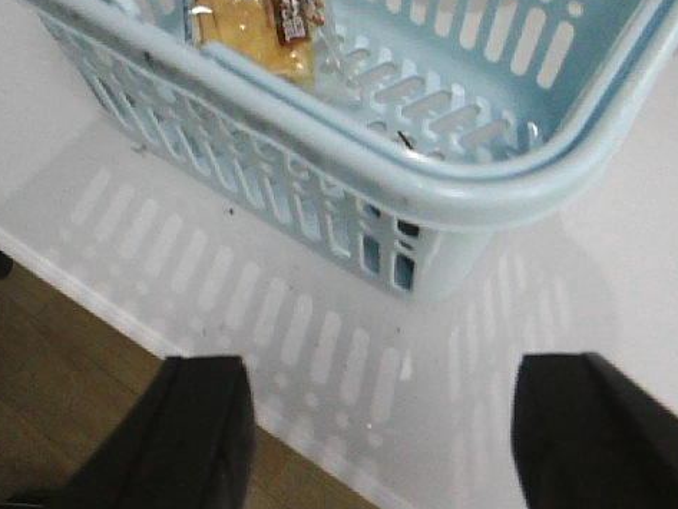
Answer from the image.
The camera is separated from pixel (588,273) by 416mm.
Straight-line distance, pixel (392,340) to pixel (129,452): 312mm.
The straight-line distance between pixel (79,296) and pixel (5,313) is 950mm.
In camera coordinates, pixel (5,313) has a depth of 1258mm.
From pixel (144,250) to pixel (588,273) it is 263mm.
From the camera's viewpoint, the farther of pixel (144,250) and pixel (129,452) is pixel (144,250).
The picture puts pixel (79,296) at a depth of 413mm.
